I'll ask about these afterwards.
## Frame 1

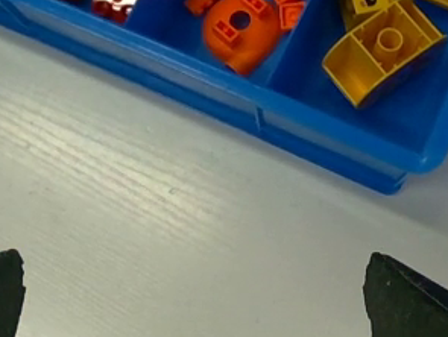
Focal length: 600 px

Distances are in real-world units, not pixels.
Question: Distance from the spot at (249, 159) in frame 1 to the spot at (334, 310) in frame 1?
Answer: About 4.0 inches.

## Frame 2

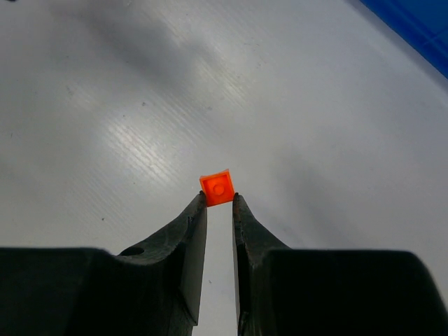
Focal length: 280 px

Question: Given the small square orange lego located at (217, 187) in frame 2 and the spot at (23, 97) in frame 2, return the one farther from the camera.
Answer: The spot at (23, 97) in frame 2.

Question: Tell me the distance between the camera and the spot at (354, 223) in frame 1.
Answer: About 13.7 inches.

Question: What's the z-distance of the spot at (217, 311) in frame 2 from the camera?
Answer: About 10.8 inches.

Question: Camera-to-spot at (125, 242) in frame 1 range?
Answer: About 14.2 inches.

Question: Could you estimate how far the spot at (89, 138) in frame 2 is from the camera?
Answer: About 10.6 inches.

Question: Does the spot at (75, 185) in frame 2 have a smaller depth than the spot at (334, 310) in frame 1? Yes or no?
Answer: Yes.

